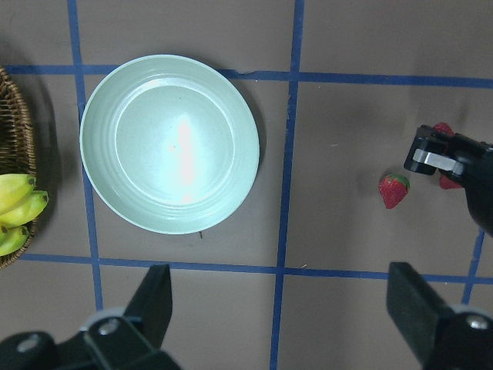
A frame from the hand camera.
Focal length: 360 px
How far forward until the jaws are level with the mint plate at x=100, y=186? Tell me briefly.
Around 25.1 centimeters to go.
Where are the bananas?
The bananas are in the brown woven basket at the left edge.
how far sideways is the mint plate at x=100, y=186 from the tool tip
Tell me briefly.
19.1 centimeters left, roughly.
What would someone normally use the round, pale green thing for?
serving or holding food
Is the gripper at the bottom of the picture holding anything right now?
no, nothing between its fingers
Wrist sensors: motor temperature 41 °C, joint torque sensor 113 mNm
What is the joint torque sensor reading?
113 mNm
